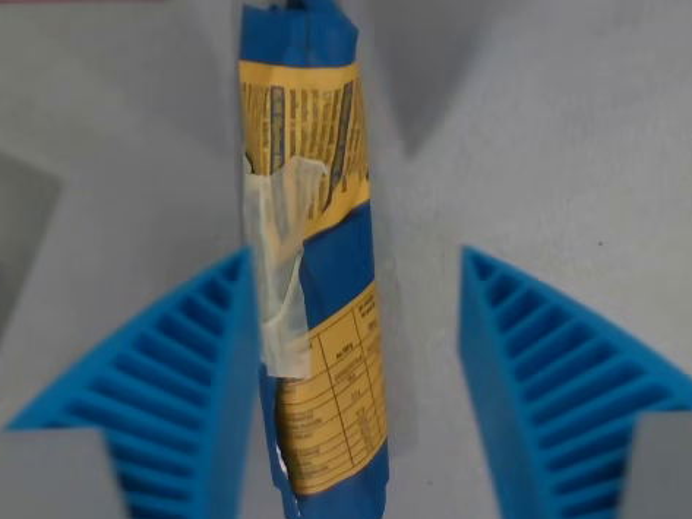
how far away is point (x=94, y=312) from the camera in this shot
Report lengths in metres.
0.262 meters
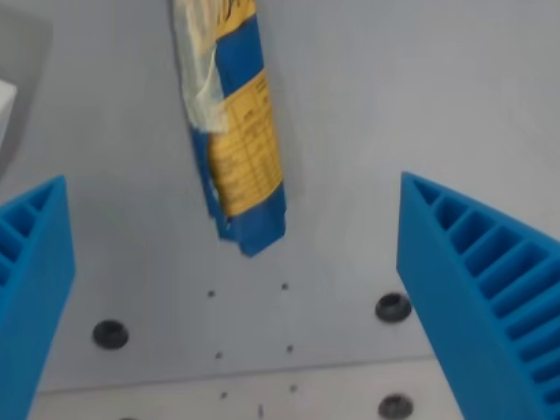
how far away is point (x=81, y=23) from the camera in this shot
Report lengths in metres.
0.343 meters
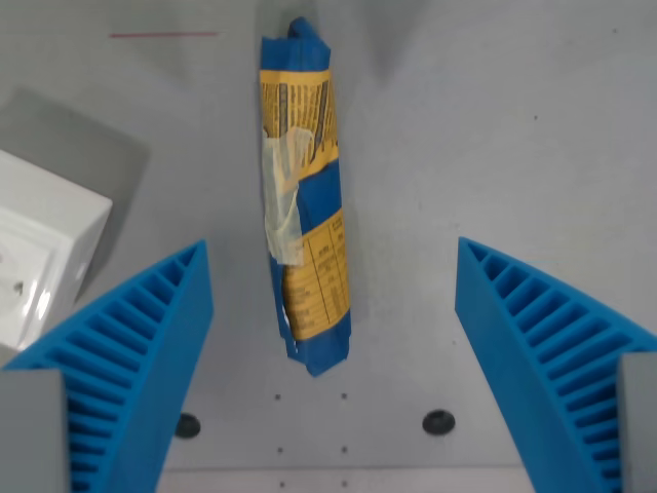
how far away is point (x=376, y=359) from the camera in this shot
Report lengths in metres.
0.329 meters
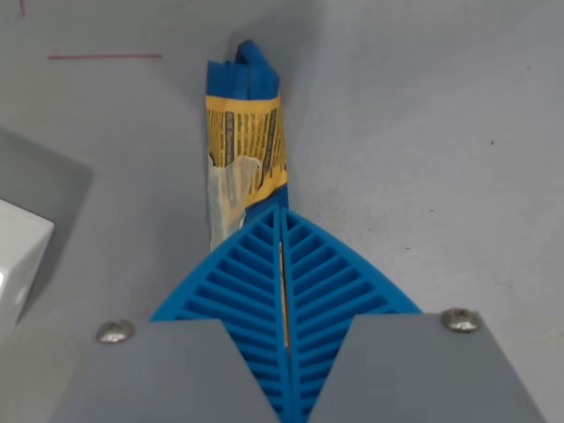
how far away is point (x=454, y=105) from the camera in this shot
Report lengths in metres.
0.239 meters
